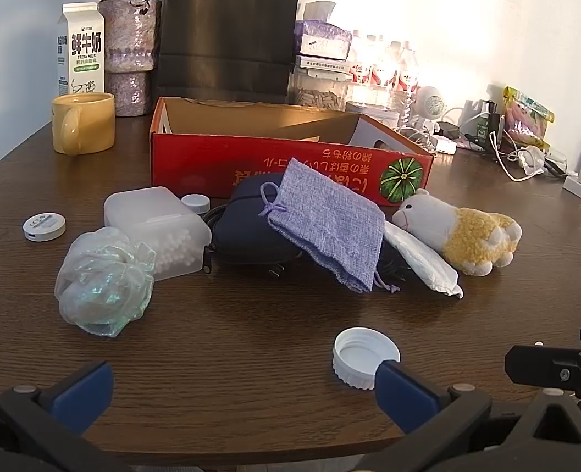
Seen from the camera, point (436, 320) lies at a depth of 30.4 cm.
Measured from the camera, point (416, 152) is 50.8 cm away.
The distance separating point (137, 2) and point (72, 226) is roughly 52.2 cm.
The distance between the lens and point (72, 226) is 34.4 cm.
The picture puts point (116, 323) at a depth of 23.0 cm.
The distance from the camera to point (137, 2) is 63.4 cm.
